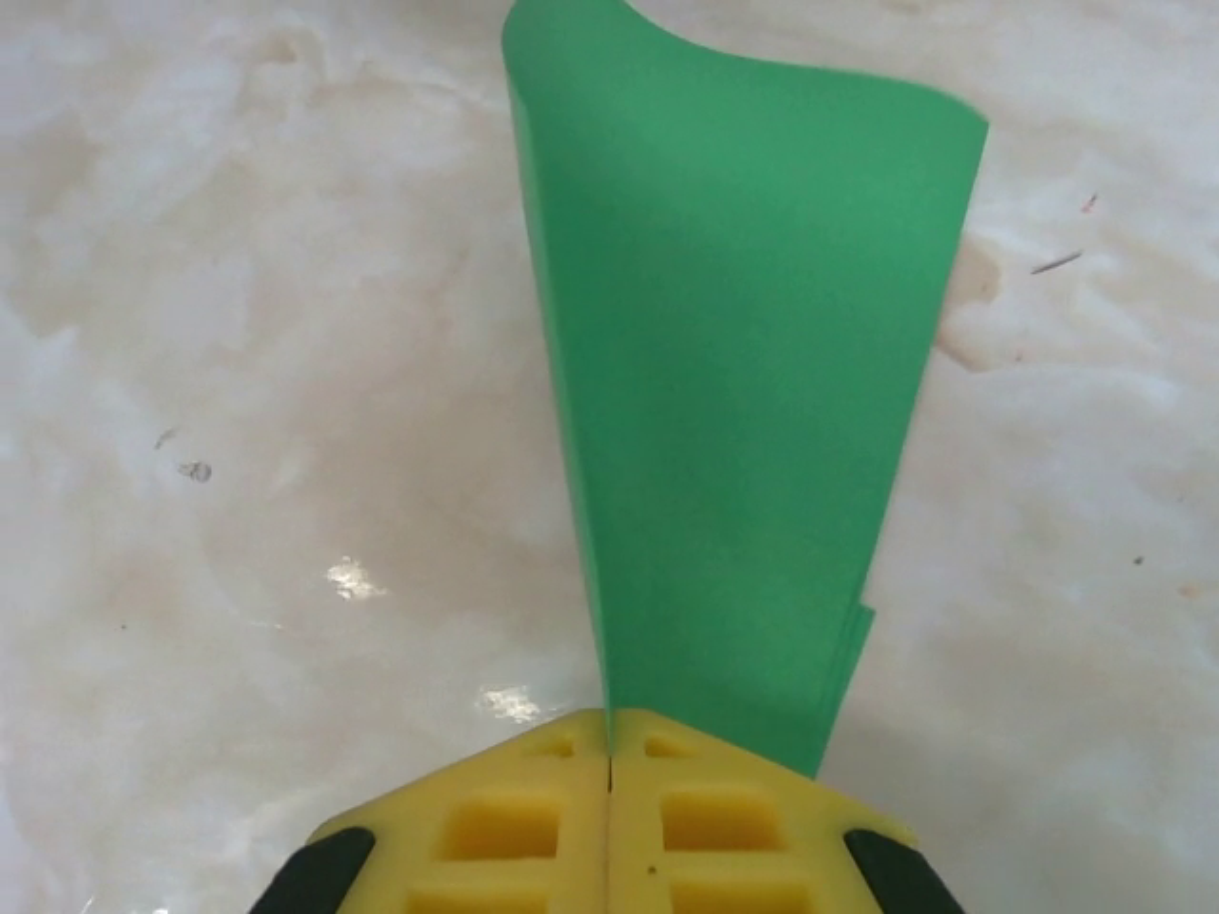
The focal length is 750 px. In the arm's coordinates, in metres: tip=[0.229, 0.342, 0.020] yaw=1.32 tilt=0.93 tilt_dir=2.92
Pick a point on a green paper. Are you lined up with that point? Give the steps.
Green paper: pixel (747, 219)
Spot straight below the gripper: (617, 759)
Error right in the image: about 0.025 m
Error up in the image: about 0.095 m
Image right, in the arm's axes = (cos(yaw), sin(yaw)) = (cos(1.32), sin(1.32)) = (0.248, 0.969)
Image up, in the arm's axes = (-sin(yaw), cos(yaw)) = (-0.969, 0.248)
Move = error right * image right + error up * image up = 0.025 * (0.248, 0.969) + 0.095 * (-0.969, 0.248) = (-0.086, 0.048) m
Target = tip + move = (0.229, 0.342) + (-0.086, 0.048) = (0.143, 0.390) m
Distance to move = sqrt((-0.086)^2 + 0.048^2) = 0.098 m
Lined up (within 0.02 m)? 0.098 >= 0.02, so no
